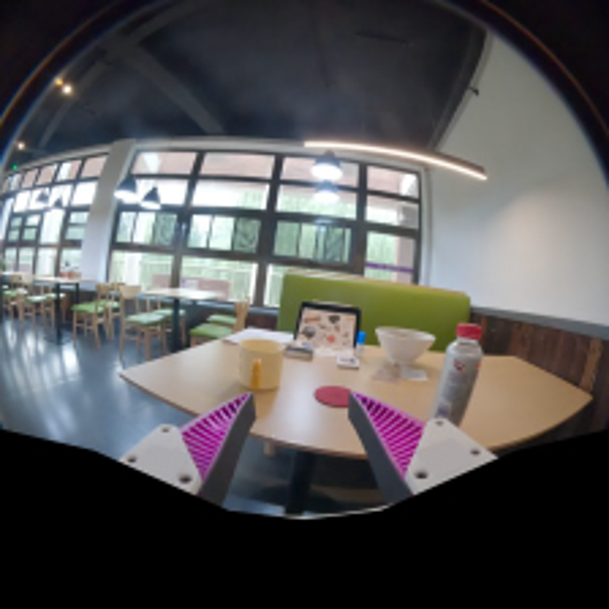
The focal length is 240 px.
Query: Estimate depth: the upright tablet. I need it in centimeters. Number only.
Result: 90
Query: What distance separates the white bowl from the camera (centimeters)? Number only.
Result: 60
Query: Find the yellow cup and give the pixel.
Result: x=265, y=360
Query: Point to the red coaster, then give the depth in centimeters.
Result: x=333, y=398, 42 cm
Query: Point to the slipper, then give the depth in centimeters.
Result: no slipper visible
